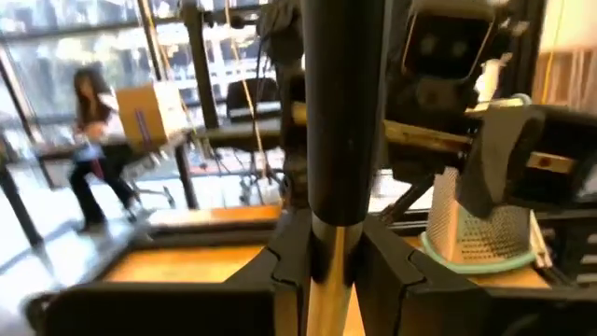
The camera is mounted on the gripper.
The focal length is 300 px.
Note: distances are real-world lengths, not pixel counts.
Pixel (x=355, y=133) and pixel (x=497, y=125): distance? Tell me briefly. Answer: Somewhere around 0.15 metres.
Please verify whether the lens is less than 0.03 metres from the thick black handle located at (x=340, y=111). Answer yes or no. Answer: no
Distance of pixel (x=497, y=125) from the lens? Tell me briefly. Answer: Depth: 0.18 metres.
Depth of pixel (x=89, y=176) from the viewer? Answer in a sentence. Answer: I'd estimate 2.53 metres.
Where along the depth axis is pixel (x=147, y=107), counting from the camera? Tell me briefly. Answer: Close to 1.94 metres.
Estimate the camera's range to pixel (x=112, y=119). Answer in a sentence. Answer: The camera is 2.07 metres from pixel (x=112, y=119).
